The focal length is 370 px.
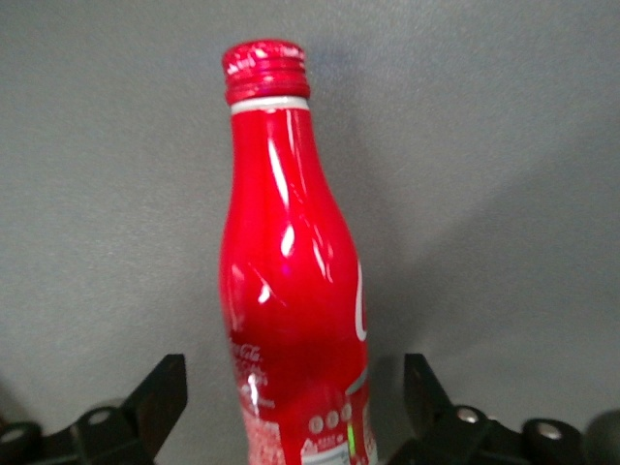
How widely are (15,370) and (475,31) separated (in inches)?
9.98

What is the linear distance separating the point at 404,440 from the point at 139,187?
0.166 metres

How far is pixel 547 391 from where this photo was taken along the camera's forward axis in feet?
0.548

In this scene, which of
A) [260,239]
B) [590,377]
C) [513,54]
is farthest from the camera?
[590,377]

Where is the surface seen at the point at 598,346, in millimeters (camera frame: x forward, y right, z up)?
(163, 125, -50)

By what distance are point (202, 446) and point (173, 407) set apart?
6.8 centimetres

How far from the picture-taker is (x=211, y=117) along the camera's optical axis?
0.153 meters

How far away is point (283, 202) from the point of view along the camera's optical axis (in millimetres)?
113

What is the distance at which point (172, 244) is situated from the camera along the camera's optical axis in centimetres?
16.3

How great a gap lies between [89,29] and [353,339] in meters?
0.159

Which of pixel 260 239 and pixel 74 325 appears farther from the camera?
pixel 74 325

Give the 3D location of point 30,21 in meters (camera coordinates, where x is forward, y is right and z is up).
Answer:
(0.150, -0.115, 0.085)

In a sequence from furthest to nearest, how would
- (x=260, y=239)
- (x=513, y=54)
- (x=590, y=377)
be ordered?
(x=590, y=377) > (x=513, y=54) > (x=260, y=239)

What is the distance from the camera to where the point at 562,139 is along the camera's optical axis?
0.148 m

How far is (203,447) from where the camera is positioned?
0.180 m

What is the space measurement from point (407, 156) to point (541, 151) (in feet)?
0.176

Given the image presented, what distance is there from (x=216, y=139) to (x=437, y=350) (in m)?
0.132

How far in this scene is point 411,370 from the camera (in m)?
0.125

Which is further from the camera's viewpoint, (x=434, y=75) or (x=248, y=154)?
(x=434, y=75)

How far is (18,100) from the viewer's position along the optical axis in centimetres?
15.5

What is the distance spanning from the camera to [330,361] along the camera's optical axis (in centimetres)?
11.6

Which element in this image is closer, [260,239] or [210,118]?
[260,239]

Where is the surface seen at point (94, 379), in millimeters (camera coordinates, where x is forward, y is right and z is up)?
(176, -105, -70)
